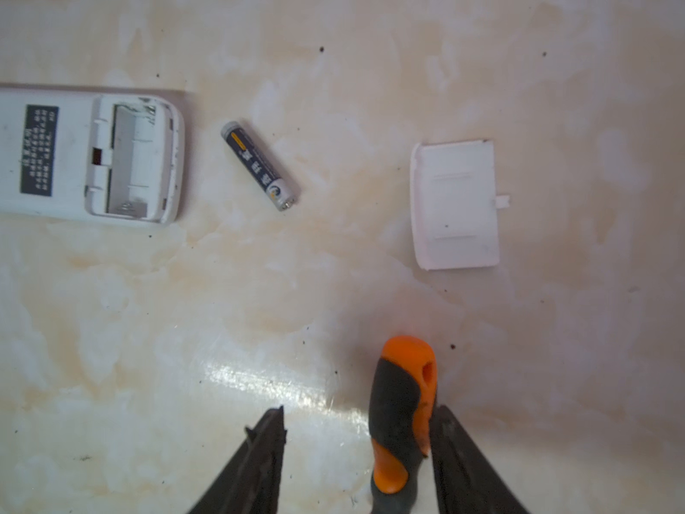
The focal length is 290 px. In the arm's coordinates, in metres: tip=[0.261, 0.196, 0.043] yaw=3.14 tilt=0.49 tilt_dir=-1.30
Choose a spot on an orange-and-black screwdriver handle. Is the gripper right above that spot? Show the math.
Orange-and-black screwdriver handle: pixel (404, 413)
Spot straight below the gripper: (361, 380)
Gap right in the image ≈ 0.017 m
Gap up in the image ≈ 0.001 m
Image right, in the arm's axes = (cos(yaw), sin(yaw)) = (cos(3.14), sin(3.14)) = (-1.000, 0.002)
Image up, in the arm's axes = (-sin(yaw), cos(yaw)) = (-0.002, -1.000)
Move = gap right × image right + gap up × image up = 0.017 × (-1.000, 0.002) + 0.001 × (-0.002, -1.000) = (-0.017, -0.001) m
Target = tip + move = (0.261, 0.196) + (-0.017, -0.001) = (0.244, 0.195) m
Distance to move = √((-0.017)² + (-0.001)²) = 0.017 m
Lined up (within 0.02 m)? 0.017 < 0.02, so yes
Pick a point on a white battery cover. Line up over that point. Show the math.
White battery cover: pixel (456, 203)
Spot straight below the gripper: (361, 380)
Gap right in the image ≈ 0.040 m
Gap up in the image ≈ 0.072 m
Image right, in the arm's axes = (cos(yaw), sin(yaw)) = (cos(3.14), sin(3.14)) = (-1.000, 0.002)
Image up, in the arm's axes = (-sin(yaw), cos(yaw)) = (-0.002, -1.000)
Move = gap right × image right + gap up × image up = 0.040 × (-1.000, 0.002) + 0.072 × (-0.002, -1.000) = (-0.040, -0.072) m
Target = tip + move = (0.261, 0.196) + (-0.040, -0.072) = (0.221, 0.124) m
Distance to move = √((-0.040)² + (-0.072)²) = 0.082 m
Lined up before moving (within 0.02 m)? 0.082 ≥ 0.02, so no
